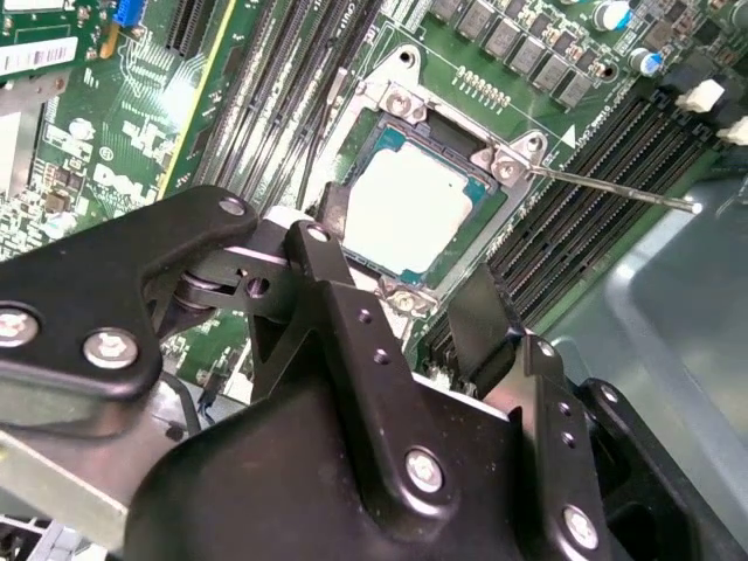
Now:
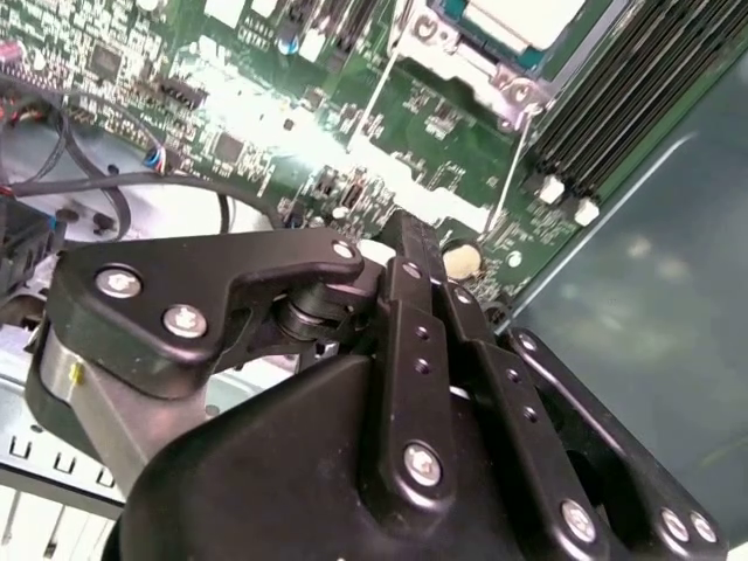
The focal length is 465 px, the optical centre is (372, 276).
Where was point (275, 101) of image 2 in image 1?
hidden
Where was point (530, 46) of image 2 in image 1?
[407, 269]
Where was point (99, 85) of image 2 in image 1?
hidden
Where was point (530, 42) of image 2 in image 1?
[406, 268]
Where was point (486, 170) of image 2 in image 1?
hidden
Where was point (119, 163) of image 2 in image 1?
hidden
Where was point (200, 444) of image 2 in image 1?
on the gripper
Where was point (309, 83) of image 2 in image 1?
hidden
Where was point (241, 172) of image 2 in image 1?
hidden
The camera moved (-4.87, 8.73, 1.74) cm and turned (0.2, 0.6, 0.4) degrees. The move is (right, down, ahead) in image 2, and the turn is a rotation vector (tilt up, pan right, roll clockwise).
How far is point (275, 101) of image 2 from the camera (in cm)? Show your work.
Same point in image 1: hidden, so can't triangulate
Estimated depth ≈ 19.9 cm
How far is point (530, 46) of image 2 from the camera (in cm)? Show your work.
Same point in image 1: (407, 269)
Lens distortion: small
With the camera's turn undone = (407, 269) rotated by (-0.2, -0.6, -0.4) degrees = (402, 270)
Disparity in y = 270 - 46 = 224 px
Pixels from centre = 270 - 276 = -6 px
Depth = (focal length * move down - pixels from centre * move ahead) / disparity = (465 * 8.73 - (-6) * 1.74) / 224 = (4059.45 - (-10.44)) / 224 = 4069.89 / 224 = 18.2 cm
